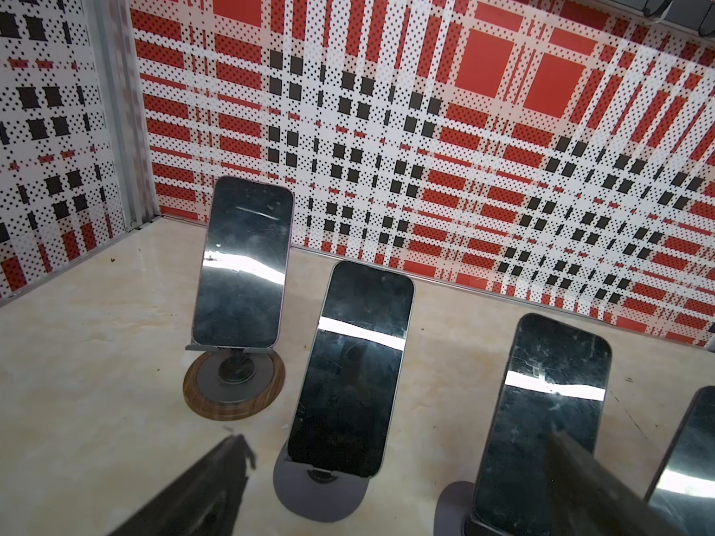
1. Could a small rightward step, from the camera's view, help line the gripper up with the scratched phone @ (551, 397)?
yes
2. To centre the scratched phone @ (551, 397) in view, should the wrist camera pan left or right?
right
